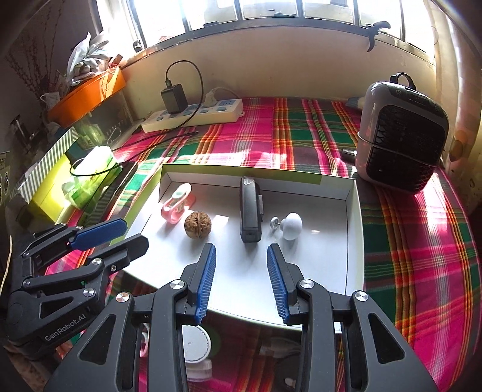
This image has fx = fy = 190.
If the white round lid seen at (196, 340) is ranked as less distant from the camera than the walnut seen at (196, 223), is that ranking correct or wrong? correct
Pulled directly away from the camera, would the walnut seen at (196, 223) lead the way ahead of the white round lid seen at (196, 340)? yes
